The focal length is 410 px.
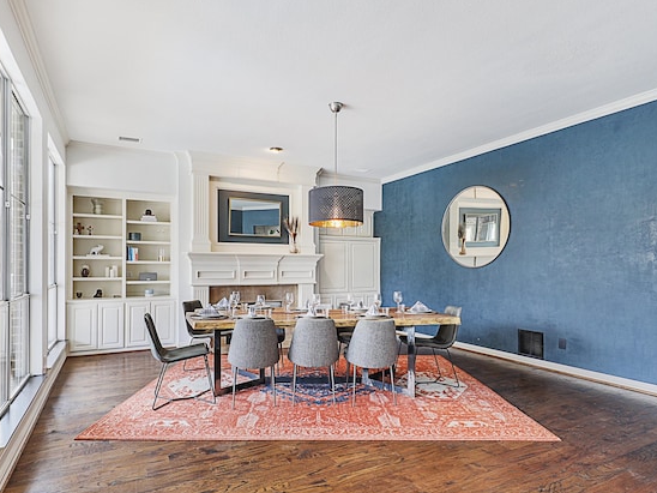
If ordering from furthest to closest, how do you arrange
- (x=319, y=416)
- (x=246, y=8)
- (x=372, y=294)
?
(x=372, y=294), (x=319, y=416), (x=246, y=8)

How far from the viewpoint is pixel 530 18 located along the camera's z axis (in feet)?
9.65

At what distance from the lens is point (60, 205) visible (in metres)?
5.29

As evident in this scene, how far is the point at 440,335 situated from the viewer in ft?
14.9

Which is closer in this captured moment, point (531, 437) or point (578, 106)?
point (531, 437)

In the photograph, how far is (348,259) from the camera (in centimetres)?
780

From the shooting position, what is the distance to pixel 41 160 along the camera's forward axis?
12.1 feet

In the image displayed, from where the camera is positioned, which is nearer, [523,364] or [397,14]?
[397,14]

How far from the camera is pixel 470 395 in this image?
3.95m

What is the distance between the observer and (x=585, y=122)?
188 inches

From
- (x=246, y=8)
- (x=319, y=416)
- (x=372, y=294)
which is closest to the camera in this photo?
(x=246, y=8)

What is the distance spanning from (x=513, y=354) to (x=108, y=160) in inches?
242

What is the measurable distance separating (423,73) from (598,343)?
3.39 m

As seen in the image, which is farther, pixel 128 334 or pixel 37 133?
pixel 128 334

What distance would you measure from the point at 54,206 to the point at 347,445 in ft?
16.0

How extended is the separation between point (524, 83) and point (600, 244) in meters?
1.95

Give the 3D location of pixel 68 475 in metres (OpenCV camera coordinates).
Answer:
(-1.55, 1.37, 2.31)

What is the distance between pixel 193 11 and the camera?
2.77m

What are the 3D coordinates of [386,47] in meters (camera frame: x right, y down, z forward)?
(0.45, -1.55, 3.28)

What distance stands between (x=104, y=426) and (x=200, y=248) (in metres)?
3.33

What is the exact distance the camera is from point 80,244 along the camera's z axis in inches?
229

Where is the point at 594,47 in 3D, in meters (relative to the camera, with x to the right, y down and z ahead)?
(2.06, -1.55, 3.36)

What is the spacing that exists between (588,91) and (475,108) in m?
1.02
